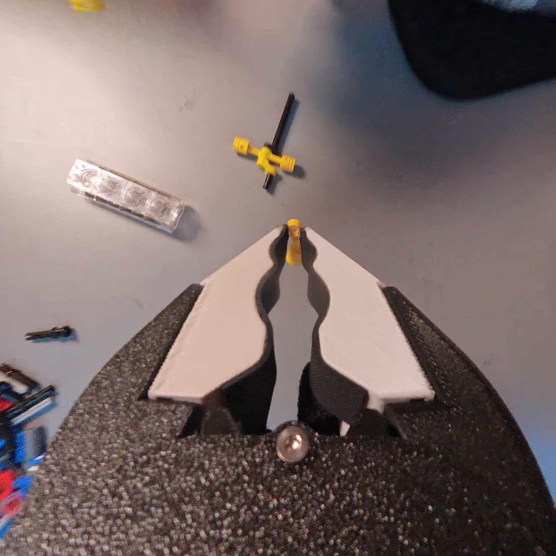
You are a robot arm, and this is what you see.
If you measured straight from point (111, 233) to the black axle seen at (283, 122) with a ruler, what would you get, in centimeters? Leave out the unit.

14.2

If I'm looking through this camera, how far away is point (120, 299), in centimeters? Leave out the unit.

20.1

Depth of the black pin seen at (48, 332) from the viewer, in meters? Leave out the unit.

0.192

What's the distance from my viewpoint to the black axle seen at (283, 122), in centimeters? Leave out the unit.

20.2

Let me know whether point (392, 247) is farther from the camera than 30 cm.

no

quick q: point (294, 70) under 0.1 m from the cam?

no

